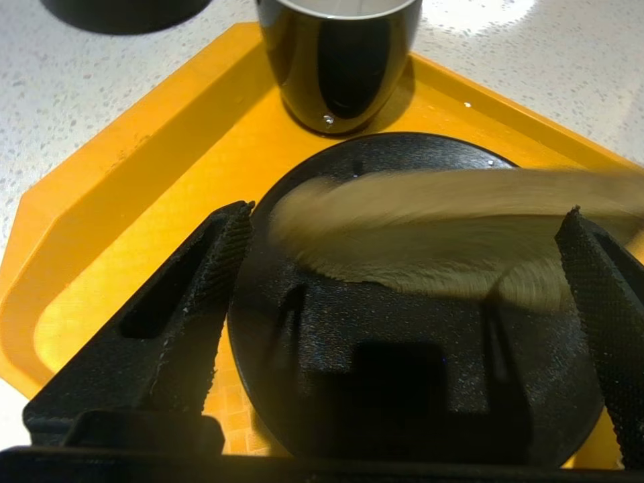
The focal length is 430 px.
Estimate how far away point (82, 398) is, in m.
0.07
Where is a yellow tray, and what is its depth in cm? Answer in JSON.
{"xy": [135, 202], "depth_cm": 24.5}
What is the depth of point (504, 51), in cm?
34.2
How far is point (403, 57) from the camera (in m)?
0.23
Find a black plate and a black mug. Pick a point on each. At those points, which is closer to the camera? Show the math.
Black plate: pixel (362, 151), depth ≈ 25.8 cm
Black mug: pixel (339, 61), depth ≈ 22.0 cm
Compare the depths: 22.0 < 25.8
Answer: black mug
